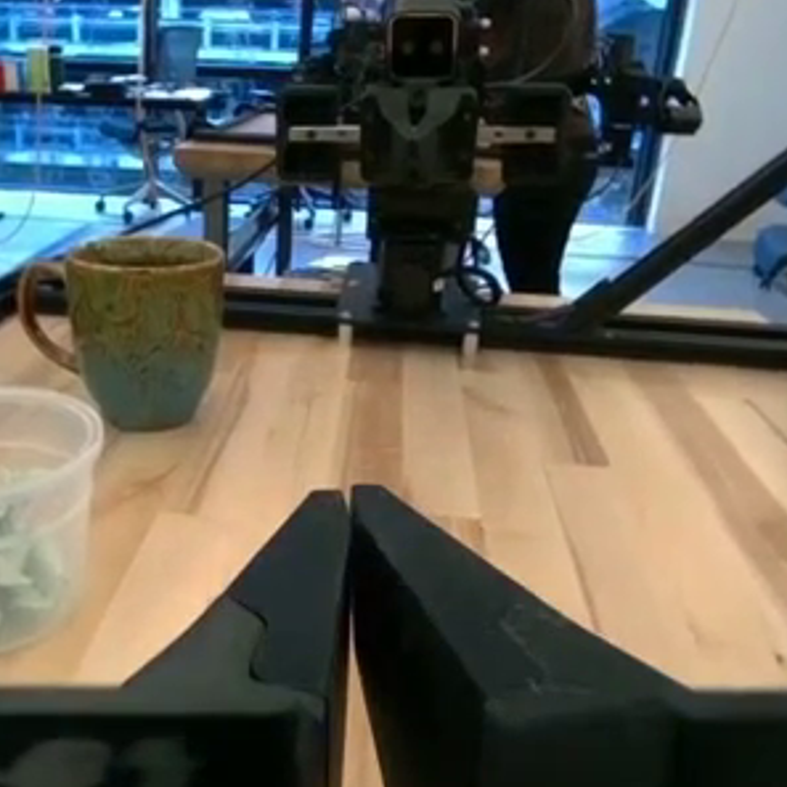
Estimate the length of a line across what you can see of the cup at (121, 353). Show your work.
Physical span ≈ 12.9 cm
Opposite edges: (121, 239), (121, 427)
Span in the image = 427 - 239 = 188 px
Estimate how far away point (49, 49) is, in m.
4.125
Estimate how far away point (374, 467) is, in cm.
54.3
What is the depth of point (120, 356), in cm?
54.9
